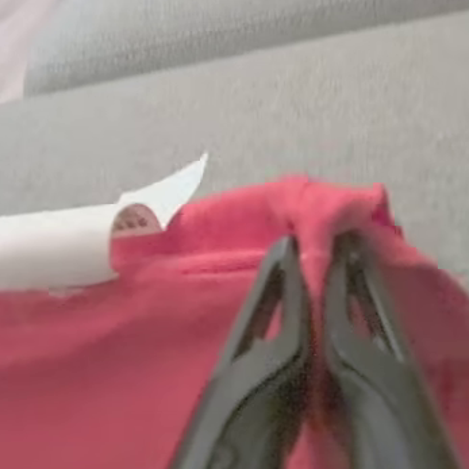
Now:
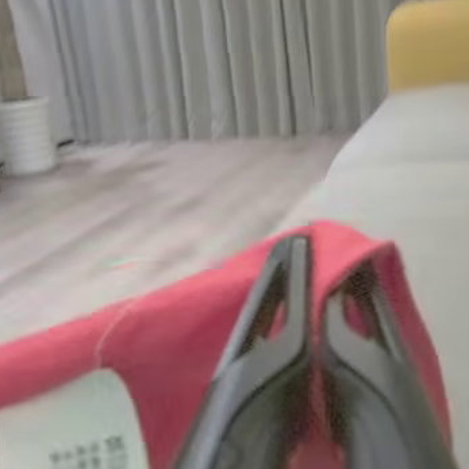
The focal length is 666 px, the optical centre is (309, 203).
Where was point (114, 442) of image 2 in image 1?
out of view
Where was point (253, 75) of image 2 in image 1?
out of view
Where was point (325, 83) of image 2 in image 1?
out of view
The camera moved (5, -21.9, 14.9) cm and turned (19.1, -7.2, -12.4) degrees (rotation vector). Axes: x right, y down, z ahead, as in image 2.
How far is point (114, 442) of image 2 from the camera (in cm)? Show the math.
Match in image 1: out of view, so can't triangulate
Depth by eye ≈ 11.4 cm
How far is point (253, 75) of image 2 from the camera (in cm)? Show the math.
Match in image 1: out of view, so can't triangulate
Depth by eye ≈ 367.3 cm
